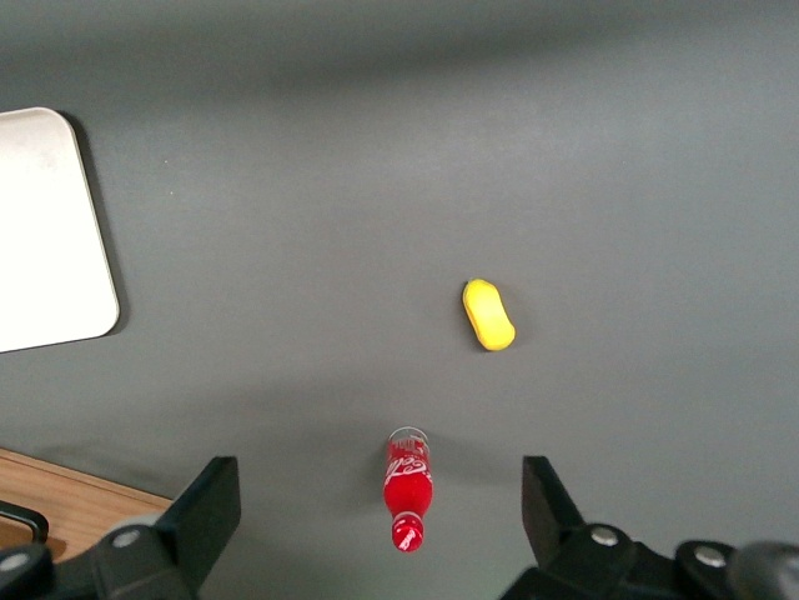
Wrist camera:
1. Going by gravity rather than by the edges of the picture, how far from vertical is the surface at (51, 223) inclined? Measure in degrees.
90
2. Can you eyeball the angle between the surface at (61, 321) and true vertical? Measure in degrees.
89
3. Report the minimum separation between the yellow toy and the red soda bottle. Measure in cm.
14
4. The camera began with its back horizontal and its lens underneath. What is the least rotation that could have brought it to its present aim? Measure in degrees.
8
